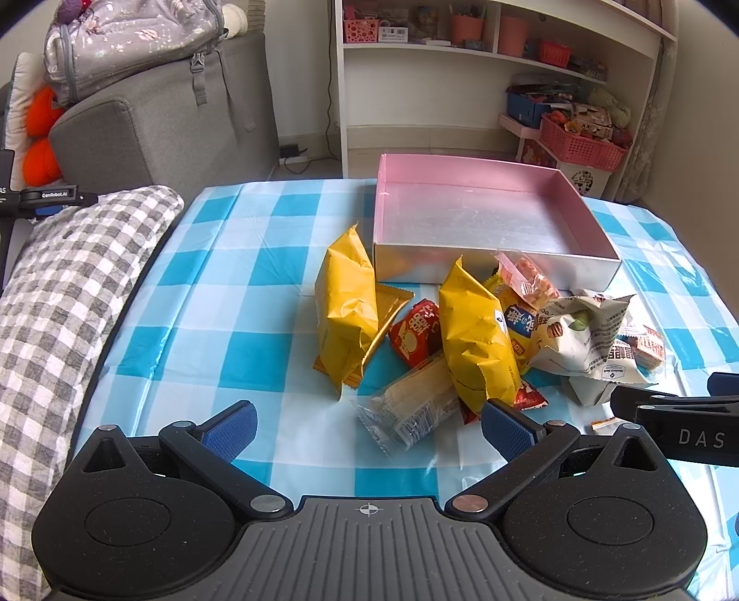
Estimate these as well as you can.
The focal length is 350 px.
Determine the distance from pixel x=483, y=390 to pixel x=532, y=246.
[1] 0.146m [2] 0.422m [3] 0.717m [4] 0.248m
[4]

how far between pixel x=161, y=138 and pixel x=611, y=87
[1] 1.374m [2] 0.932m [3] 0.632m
[1]

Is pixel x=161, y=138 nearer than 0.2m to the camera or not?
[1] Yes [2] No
[2]

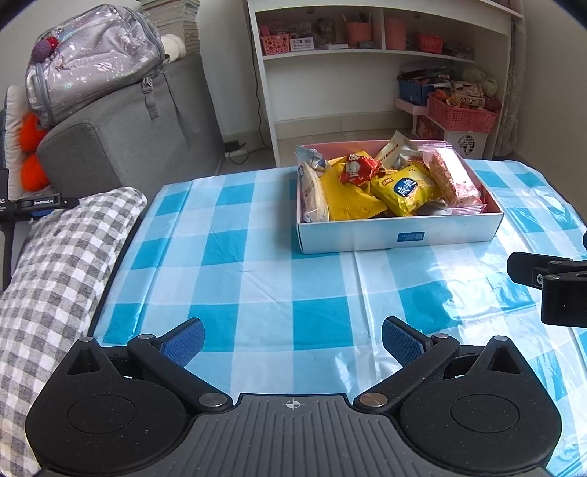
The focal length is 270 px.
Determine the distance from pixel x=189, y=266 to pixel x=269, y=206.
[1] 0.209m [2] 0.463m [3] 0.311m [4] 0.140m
[4]

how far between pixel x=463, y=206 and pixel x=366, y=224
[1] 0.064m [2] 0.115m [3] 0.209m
[2]

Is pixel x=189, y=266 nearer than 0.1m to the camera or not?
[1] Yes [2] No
[2]

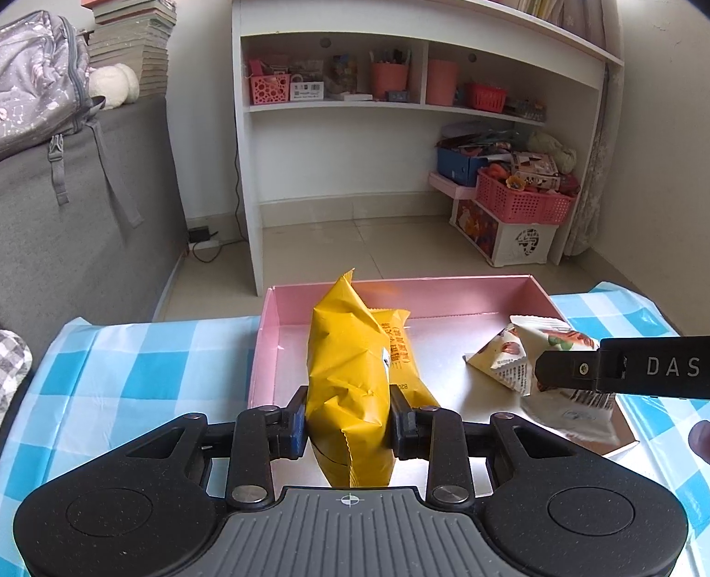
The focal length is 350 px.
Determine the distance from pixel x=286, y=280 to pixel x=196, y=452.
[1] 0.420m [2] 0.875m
[2]

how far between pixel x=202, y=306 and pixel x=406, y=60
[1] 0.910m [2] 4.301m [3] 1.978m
[1]

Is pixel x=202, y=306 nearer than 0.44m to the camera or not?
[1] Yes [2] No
[2]

